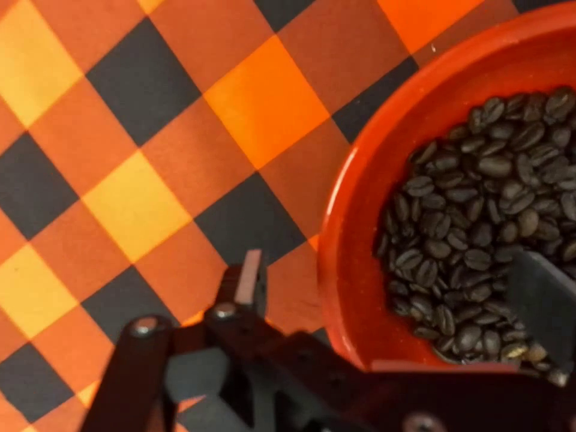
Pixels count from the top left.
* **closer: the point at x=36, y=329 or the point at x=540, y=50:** the point at x=540, y=50
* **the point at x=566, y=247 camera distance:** 155 mm
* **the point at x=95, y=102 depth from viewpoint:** 205 mm
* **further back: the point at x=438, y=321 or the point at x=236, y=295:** the point at x=438, y=321
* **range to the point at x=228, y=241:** 213 mm
